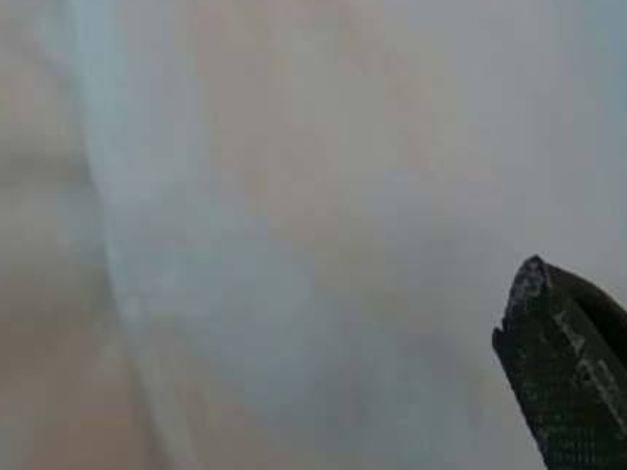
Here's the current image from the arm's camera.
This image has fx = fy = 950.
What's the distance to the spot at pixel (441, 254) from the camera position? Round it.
13 centimetres
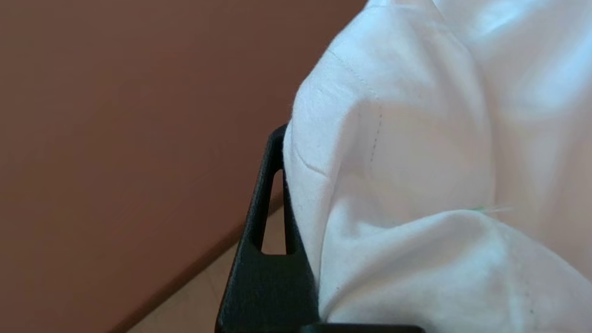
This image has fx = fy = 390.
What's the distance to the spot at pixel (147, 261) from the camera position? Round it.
101 centimetres
